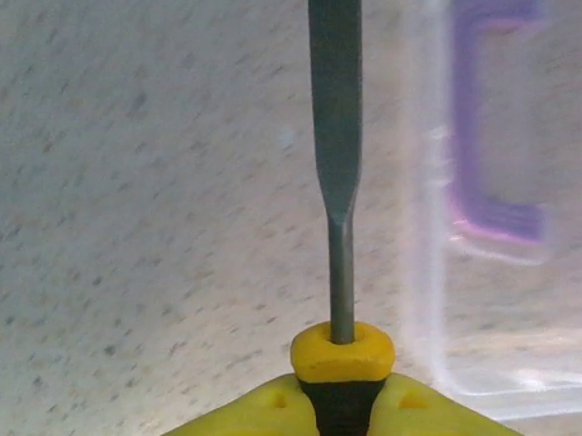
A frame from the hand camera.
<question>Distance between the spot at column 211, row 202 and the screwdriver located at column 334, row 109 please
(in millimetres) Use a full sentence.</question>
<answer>A straight line from the spot at column 211, row 202 to the screwdriver located at column 334, row 109 would be 144 mm long.</answer>
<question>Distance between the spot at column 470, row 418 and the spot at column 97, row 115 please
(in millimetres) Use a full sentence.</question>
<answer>A straight line from the spot at column 470, row 418 to the spot at column 97, row 115 would be 191 mm long.</answer>
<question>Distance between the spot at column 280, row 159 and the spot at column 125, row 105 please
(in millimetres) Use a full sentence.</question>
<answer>A straight line from the spot at column 280, row 159 to the spot at column 125, row 105 would be 69 mm long.</answer>
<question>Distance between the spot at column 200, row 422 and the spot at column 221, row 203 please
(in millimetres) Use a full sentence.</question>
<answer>A straight line from the spot at column 200, row 422 to the spot at column 221, row 203 would be 153 mm long.</answer>
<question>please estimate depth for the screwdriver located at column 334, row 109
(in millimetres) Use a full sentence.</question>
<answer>The screwdriver located at column 334, row 109 sits 83 mm from the camera.</answer>
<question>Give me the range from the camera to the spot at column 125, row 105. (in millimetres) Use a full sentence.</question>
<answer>From the viewpoint of this photo, the spot at column 125, row 105 is 215 mm away.</answer>
